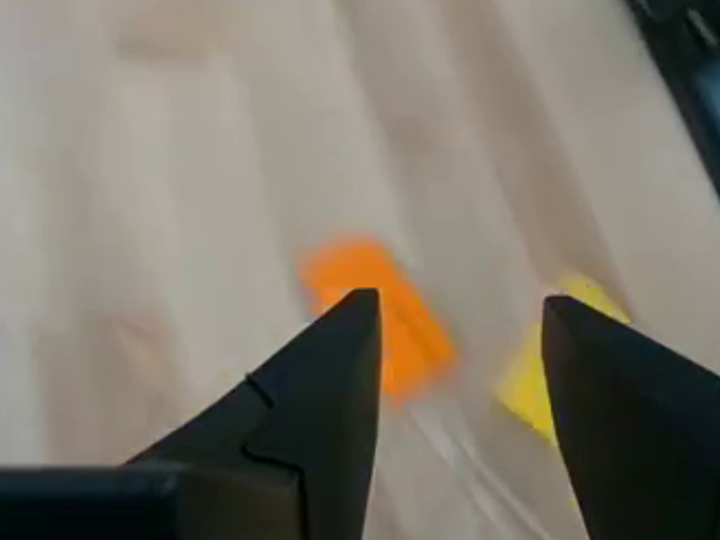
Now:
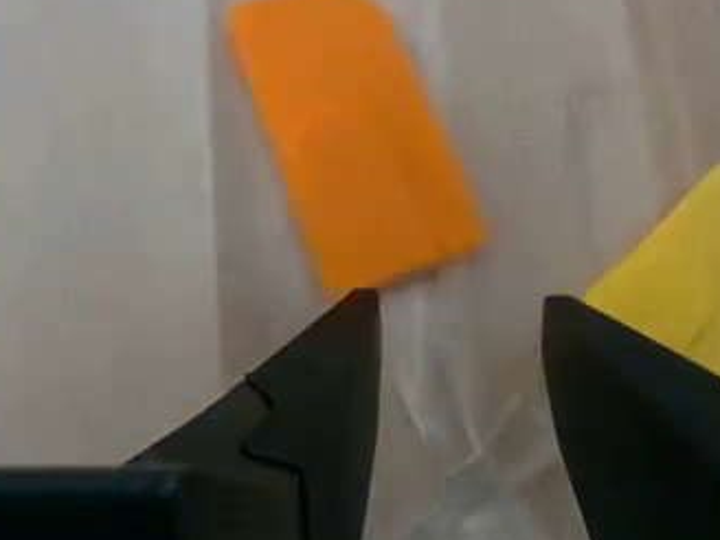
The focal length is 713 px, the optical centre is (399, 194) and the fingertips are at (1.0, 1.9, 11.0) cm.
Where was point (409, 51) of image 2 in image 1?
[397, 264]
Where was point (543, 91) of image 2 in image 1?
[471, 264]
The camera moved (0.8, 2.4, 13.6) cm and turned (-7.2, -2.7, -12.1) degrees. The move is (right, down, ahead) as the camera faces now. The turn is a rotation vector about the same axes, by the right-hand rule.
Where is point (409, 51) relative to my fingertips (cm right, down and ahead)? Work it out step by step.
Match in image 1: (397, 264)
Lens distortion: small
Corrected for the turn = (397, 264) rotated by (7.2, 2.7, 12.1) degrees = (425, 176)
Parallax in y = 176 − 51 = 125 px
Pixels from centre = 176 − 194 = -18 px
Depth = (focal length × move down − pixels from centre × move ahead) ÷ parallax = (713 × 2.4 − (-18) × 13.6) ÷ 125 = (1711.2 − (-244.8)) ÷ 125 = 1956 ÷ 125 = 15.6 cm
Right of the camera = (x − centre x) × depth ÷ focal length = (409 − 399) × 15.6 ÷ 713 = 0.2 cm
Down from the camera = (y − centre y) × depth ÷ focal length = (51 − 194) × 15.6 ÷ 713 = -3.1 cm
From the fingertips = (right, down, depth) − fingertips = (0.2, -3.1, 15.6) − (1.0, 1.9, 11.0) = (-0.8, -5.0, 4.6) cm
Would closing now pinch that exact spot? no
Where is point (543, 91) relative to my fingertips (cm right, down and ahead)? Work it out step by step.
Match in image 1: (471, 264)
Lens distortion: small
Corrected for the turn = (471, 264) rotated by (7.2, 2.7, 12.1) degrees = (498, 192)
Parallax in y = 192 − 91 = 101 px
Pixels from centre = 192 − 194 = -2 px
Depth = (focal length × move down − pixels from centre × move ahead) ÷ parallax = (713 × 2.4 − (-2) × 13.6) ÷ 101 = (1711.2 − (-27.2)) ÷ 101 = 1738.4 ÷ 101 = 17.2 cm
Right of the camera = (x − centre x) × depth ÷ focal length = (543 − 399) × 17.2 ÷ 713 = 3.5 cm
Down from the camera = (y − centre y) × depth ÷ focal length = (91 − 194) × 17.2 ÷ 713 = -2.5 cm
From the fingertips = (right, down, depth) − fingertips = (3.5, -2.5, 17.2) − (1.0, 1.9, 11.0) = (2.5, -4.4, 6.2) cm
Would closing now pinch that exact spot? no
